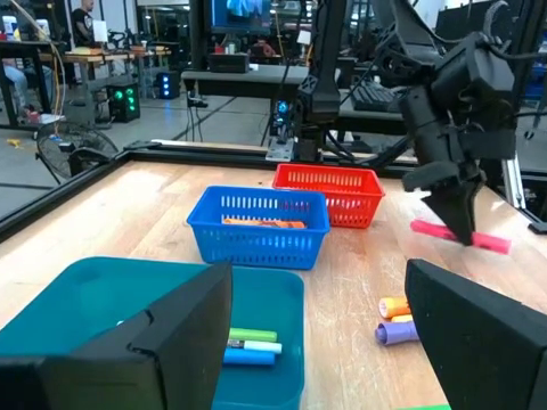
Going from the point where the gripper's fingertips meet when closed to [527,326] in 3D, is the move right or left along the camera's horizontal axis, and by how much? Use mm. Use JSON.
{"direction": "right", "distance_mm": 33}

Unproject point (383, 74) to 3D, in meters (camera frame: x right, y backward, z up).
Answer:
(0.143, -0.477, 0.170)

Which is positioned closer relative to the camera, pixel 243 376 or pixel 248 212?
pixel 243 376

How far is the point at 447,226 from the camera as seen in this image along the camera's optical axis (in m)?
0.450

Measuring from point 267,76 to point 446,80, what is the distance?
716 mm

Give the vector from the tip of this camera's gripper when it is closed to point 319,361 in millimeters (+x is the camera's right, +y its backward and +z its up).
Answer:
(25, -186, -107)

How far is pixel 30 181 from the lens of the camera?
8.492 feet

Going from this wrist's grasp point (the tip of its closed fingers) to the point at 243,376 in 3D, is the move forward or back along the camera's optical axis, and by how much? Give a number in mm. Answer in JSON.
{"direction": "forward", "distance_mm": 168}

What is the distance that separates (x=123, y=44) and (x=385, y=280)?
4.212 metres

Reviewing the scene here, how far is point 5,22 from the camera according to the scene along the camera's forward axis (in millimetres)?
3277

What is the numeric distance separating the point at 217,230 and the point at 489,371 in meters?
0.338

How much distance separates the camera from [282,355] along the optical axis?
0.294 m

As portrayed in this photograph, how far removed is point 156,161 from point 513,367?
29.38 inches

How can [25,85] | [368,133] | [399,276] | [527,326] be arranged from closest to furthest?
[527,326]
[399,276]
[368,133]
[25,85]

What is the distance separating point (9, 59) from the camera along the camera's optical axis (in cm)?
347.0

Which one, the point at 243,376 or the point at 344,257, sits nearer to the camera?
the point at 243,376

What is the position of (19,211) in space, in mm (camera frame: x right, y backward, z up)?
(-328, -482, -8)

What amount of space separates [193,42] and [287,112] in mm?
516

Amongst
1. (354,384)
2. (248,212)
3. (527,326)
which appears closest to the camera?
(527,326)

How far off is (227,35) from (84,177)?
2.376 ft

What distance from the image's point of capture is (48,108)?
357.8 centimetres

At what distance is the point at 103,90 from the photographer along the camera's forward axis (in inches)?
142.50

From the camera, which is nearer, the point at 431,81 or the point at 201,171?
the point at 431,81

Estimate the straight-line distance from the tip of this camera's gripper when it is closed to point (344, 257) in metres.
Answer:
0.346

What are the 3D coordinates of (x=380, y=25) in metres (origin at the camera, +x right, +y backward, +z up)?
(0.144, -0.493, 0.242)

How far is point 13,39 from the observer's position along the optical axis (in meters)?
3.307

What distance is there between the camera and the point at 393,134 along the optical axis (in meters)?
1.025
